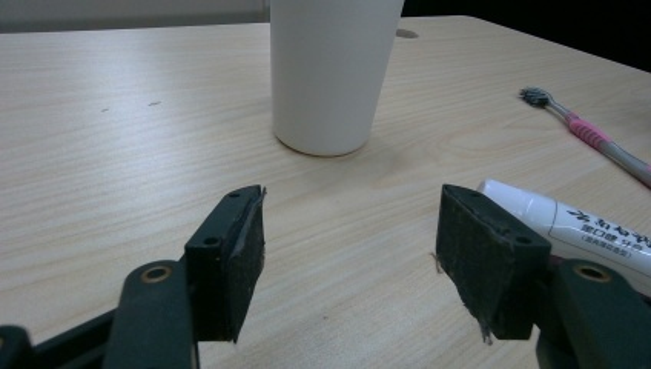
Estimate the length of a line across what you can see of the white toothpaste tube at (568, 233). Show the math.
Physical size ≈ 2.2 cm
Edge pixels: (558, 255), (579, 209)
Apparent size = √((579 − 558)² + (255 − 209)²) = 51 px
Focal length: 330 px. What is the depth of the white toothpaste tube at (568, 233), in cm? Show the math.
Depth = focal length × physical size / apparent size = 330 × 2.2 / 51 = 14.2 cm
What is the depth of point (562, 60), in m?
0.45
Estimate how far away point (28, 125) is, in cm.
20.8
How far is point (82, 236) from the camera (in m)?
0.14
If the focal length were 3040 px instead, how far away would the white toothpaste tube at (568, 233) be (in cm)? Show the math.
Depth = focal length × physical size / apparent size = 3040 × 2.2 / 51 = 131.1 cm
